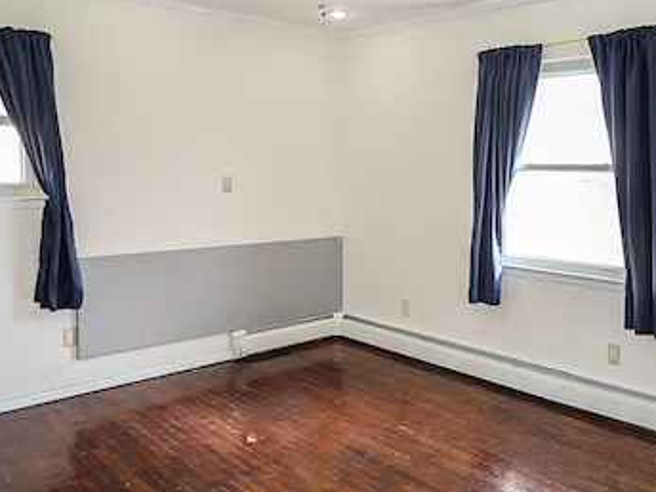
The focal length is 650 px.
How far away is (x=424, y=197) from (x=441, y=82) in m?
0.84

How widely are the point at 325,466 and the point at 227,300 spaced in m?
1.93

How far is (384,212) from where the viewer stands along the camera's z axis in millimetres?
5059

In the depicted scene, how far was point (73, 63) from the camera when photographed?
4105 mm

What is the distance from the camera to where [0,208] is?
3.95m

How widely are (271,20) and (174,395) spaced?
9.00ft

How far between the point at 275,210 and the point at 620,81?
2758 mm

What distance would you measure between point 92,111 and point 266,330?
6.58 feet

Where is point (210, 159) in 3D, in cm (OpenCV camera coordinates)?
(-82, -63, 472)

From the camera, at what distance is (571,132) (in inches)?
148

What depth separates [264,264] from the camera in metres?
5.08

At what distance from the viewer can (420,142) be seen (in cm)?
468

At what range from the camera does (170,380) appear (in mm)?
4572

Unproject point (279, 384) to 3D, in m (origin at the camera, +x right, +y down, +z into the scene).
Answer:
(-0.30, 0.90, 4.42)

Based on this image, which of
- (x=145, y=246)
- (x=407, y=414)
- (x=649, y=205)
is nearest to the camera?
(x=649, y=205)

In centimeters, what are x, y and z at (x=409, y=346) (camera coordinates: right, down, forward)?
(62, 74, 487)

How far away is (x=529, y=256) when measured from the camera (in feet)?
13.4

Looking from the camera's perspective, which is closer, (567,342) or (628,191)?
(628,191)

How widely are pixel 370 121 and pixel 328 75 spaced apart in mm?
571

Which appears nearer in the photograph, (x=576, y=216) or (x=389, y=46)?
(x=576, y=216)

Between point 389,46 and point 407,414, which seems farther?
point 389,46

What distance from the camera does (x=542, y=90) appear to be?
12.8 feet

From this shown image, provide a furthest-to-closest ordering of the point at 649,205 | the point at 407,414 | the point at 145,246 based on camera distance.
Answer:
1. the point at 145,246
2. the point at 407,414
3. the point at 649,205
